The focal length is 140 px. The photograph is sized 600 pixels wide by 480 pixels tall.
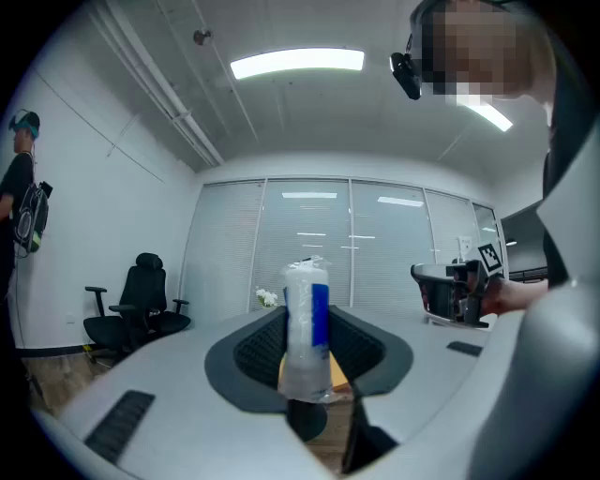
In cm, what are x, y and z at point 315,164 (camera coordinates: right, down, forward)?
(18.8, -99.7, 177.2)

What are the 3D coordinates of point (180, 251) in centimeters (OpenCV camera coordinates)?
(-170.9, 18.9, 163.7)

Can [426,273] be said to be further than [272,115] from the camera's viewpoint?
No

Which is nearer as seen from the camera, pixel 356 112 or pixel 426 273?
pixel 426 273

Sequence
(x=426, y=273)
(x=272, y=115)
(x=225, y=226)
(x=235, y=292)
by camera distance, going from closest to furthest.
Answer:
(x=426, y=273), (x=235, y=292), (x=225, y=226), (x=272, y=115)

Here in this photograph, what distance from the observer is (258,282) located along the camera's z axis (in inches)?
58.66

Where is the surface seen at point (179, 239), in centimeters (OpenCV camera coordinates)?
(-175.9, 1.6, 167.0)

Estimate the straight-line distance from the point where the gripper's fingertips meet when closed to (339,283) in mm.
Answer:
1419

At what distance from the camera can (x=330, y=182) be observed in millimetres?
1708

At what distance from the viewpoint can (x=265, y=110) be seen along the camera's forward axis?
1794 millimetres

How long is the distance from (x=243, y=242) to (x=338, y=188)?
1.335 meters

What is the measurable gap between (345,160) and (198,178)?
231.2 cm

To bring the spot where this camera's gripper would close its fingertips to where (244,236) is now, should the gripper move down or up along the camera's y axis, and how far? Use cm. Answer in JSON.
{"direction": "up", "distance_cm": 7.4}

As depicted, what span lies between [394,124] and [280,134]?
1.991 meters

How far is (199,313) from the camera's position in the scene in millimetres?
1438

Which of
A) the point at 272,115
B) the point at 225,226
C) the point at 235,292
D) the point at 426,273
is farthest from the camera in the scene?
the point at 272,115

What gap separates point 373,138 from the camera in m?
1.835

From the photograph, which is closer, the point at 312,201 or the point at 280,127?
the point at 312,201

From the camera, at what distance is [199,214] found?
5.809 feet

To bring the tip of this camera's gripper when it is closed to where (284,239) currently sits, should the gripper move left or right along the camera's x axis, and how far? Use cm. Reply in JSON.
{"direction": "left", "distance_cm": 20.0}

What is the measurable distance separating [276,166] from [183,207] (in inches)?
61.00

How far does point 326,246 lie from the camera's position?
4.986ft

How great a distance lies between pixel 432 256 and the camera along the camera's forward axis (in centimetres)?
135.6

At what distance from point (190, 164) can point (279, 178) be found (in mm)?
1581

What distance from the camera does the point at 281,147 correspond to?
1.902 meters

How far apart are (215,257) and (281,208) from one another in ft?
3.382

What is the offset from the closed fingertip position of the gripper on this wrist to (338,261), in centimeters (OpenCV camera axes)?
(39.0, 18.9, 135.8)
